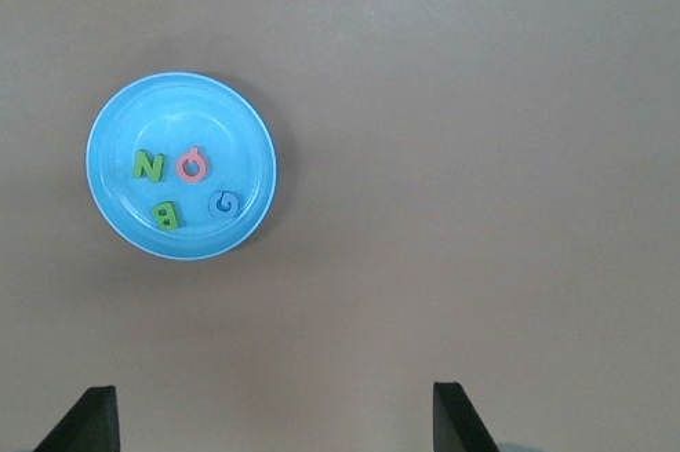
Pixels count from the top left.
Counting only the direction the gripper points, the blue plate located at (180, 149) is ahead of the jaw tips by four hundred sixteen millimetres.
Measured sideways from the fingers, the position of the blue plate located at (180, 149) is one hundred twenty-four millimetres left.
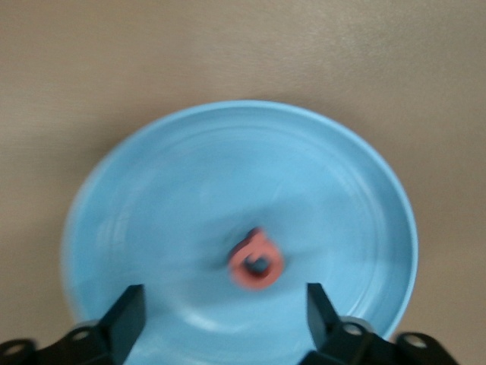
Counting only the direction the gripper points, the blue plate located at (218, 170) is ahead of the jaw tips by sixteen millimetres.
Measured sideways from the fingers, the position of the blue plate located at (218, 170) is four millimetres left.
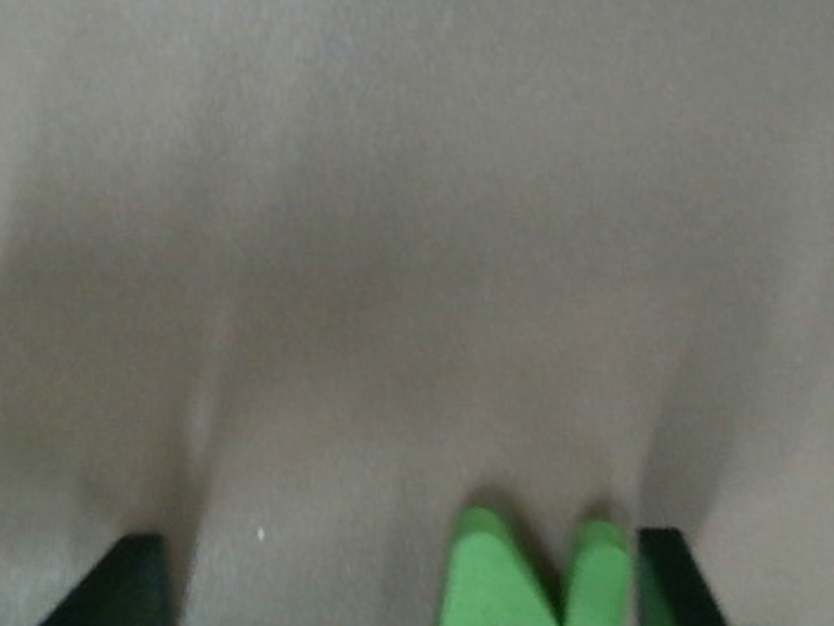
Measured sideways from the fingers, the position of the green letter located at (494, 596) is sixteen millimetres right.
